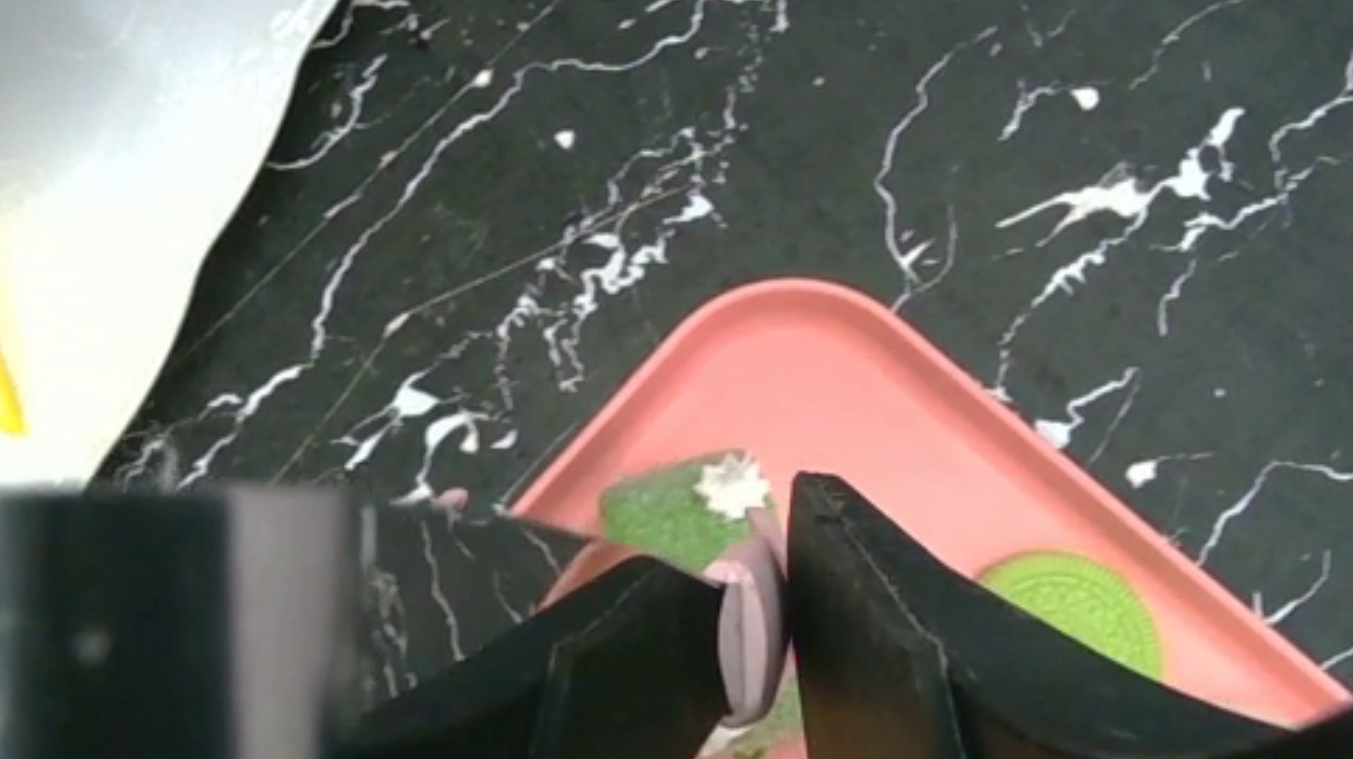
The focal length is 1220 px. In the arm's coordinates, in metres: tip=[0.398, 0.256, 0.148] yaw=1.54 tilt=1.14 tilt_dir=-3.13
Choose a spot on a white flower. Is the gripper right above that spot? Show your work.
White flower: at (729, 483)
Where the gripper would land: (632, 563)
Gap right in the picture ≈ 0.020 m
Gap up in the picture ≈ 0.015 m
Picture right, in the arm's axes = (cos(yaw), sin(yaw)) = (cos(1.54), sin(1.54)) = (0.031, 1.000)
Picture up, in the arm's axes = (-sin(yaw), cos(yaw)) = (-1.000, 0.031)
Move = gap right × picture right + gap up × picture up = 0.020 × (0.031, 1.000) + 0.015 × (-1.000, 0.031) = (-0.014, 0.020) m
Target = tip + move = (0.398, 0.256) + (-0.014, 0.020) = (0.384, 0.276) m
Length of the move = √((-0.014)² + 0.020²) = 0.024 m
Lined up (within 0.02 m)? 0.024 ≥ 0.02, so no
